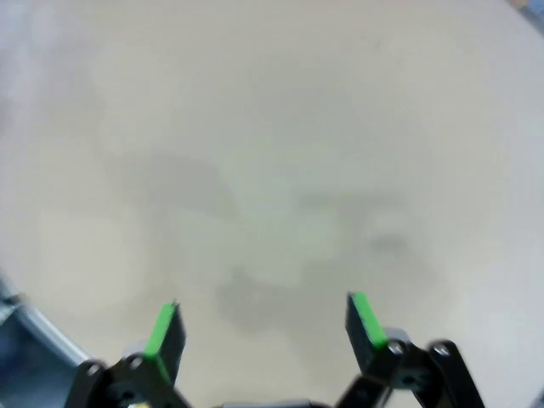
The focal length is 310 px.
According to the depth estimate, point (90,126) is 0.24m from the camera.
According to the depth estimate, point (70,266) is 0.25m from the camera.
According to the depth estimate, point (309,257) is 0.24m from the camera.
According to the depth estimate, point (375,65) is 0.23m from the camera.
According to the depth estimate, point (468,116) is 0.23m from the camera.
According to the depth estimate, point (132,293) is 0.25m from the camera.
